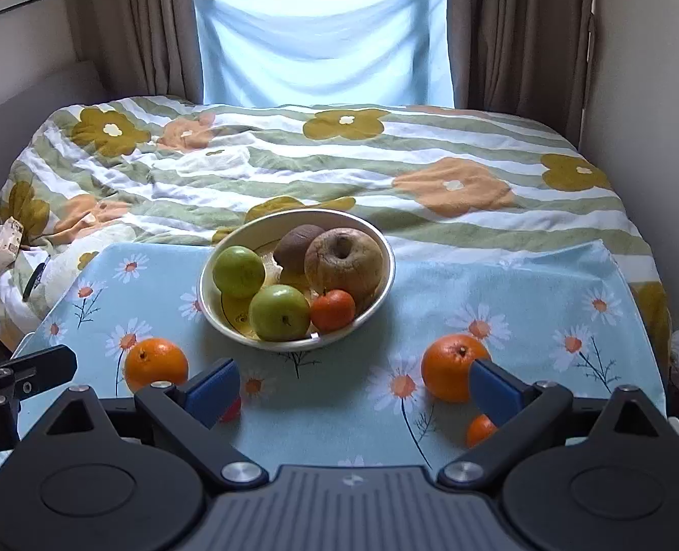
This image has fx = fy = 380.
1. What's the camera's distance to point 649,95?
About 71.5 centimeters.
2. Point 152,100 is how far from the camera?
I'd estimate 139.6 centimeters.
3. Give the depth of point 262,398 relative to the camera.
That's 31.2 centimeters.
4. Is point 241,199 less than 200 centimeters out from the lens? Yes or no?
Yes
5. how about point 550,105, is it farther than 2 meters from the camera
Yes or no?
No
